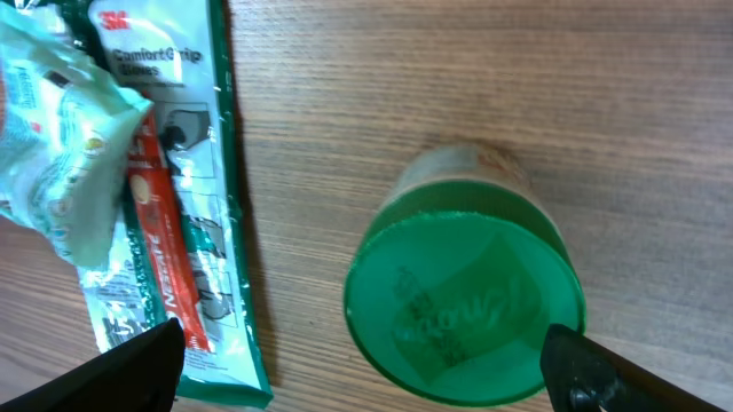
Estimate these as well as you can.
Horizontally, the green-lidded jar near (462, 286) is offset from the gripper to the right.
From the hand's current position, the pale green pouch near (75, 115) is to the left.
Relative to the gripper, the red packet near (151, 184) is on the left.
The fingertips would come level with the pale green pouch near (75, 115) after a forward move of 87 mm.
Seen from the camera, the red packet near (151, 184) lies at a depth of 197 mm.
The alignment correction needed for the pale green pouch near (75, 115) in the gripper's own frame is 124 mm to the left and 41 mm up.
